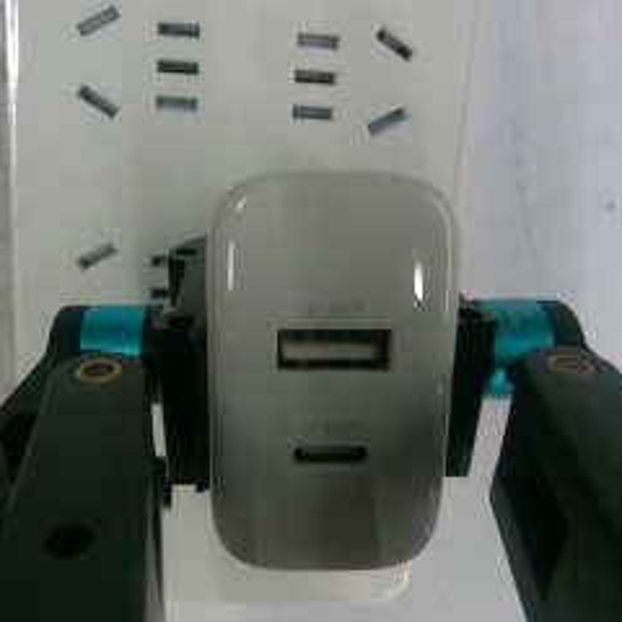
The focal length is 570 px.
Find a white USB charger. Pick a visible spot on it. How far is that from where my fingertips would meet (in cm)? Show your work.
Where the fingertips would meet: pixel (300, 343), depth ≈ 11.2 cm
White USB charger: pixel (330, 390), depth ≈ 8.4 cm
Forward = object depth − fingertip depth = 8.4 − 11.2 = -2.8 cm
Right of the fingertips ≈ 0.2 cm
Down from the fingertips ≈ 0.5 cm
Straight-line distance = √(forward² + right² + down²) = √((-2.8)² + 0.2² + 0.5²) = 2.9 cm
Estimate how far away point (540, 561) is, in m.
0.069
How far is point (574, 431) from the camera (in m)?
0.065
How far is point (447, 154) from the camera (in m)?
0.108
